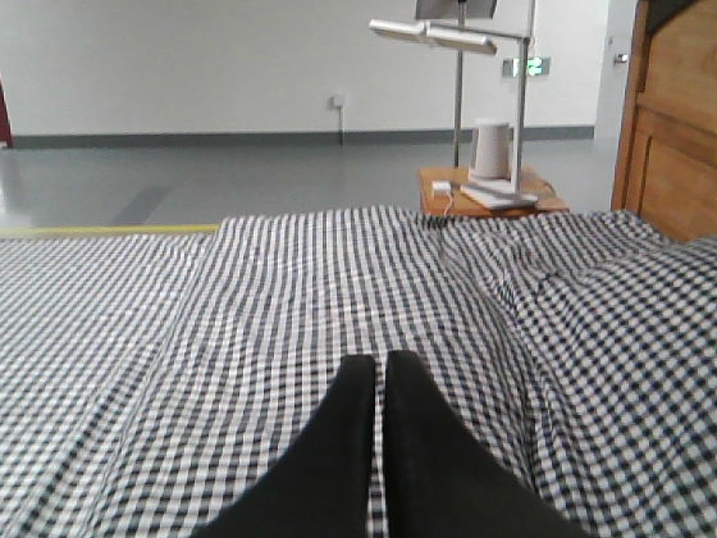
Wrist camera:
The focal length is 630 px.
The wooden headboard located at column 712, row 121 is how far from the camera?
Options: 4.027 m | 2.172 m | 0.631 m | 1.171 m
1.171 m
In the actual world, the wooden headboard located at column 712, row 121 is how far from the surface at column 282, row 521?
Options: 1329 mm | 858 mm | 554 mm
1329 mm
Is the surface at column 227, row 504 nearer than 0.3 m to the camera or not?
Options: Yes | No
No
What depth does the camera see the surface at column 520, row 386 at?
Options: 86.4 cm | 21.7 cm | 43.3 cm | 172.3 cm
86.4 cm
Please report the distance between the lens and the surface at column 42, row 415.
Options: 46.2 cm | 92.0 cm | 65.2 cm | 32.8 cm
92.0 cm
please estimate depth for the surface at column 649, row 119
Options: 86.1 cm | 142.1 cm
142.1 cm
